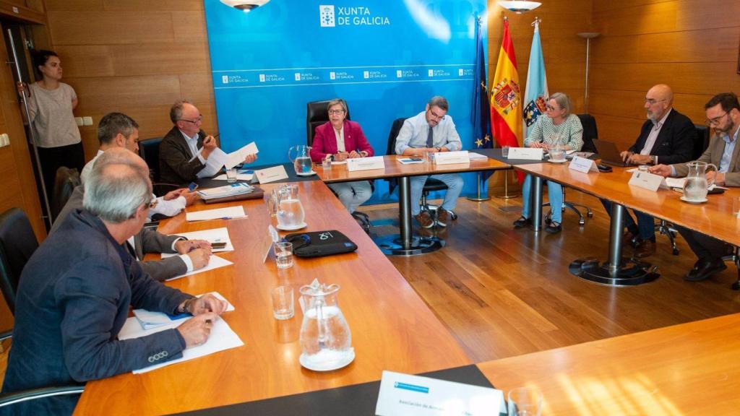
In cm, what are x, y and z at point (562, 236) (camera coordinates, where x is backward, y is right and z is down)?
(-473, 168, 25)

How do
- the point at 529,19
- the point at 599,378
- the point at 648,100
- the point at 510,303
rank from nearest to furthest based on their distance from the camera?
the point at 599,378 < the point at 510,303 < the point at 648,100 < the point at 529,19

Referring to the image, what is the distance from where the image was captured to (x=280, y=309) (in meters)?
1.62

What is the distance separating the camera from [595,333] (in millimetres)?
2982

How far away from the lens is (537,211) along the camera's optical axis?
4777mm

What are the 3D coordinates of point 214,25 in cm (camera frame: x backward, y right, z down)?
(-520, -150, -175)

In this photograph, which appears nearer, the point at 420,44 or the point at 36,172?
the point at 36,172

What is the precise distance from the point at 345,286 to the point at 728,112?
304cm

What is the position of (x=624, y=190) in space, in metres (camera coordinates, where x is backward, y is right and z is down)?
(-3.18, 1.49, -0.10)

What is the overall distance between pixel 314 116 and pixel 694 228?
3.25m

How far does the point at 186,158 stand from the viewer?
12.8ft

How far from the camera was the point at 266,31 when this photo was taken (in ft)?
17.5

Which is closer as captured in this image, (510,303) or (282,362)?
(282,362)

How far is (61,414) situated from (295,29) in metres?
4.55

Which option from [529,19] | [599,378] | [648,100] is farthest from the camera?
[529,19]

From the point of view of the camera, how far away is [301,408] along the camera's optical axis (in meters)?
1.16

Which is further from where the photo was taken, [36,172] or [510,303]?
[36,172]

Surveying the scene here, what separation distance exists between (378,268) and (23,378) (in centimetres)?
114

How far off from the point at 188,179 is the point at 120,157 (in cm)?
223

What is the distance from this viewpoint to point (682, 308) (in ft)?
10.6

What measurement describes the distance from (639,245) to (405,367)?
3.60 metres

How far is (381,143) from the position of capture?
5926 millimetres

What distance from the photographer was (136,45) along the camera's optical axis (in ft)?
16.7
